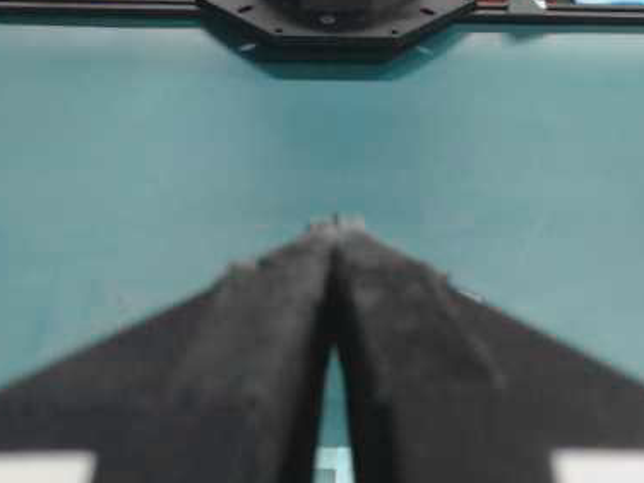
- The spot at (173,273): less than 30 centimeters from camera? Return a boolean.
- false
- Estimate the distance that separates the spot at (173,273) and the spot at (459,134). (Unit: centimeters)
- 23.3 centimeters
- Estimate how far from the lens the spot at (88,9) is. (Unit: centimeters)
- 84.9 centimeters
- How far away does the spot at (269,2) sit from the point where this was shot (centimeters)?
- 79.2 centimeters
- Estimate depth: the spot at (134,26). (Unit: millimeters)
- 852 millimeters
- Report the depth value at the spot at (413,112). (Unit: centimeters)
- 73.8 centimeters
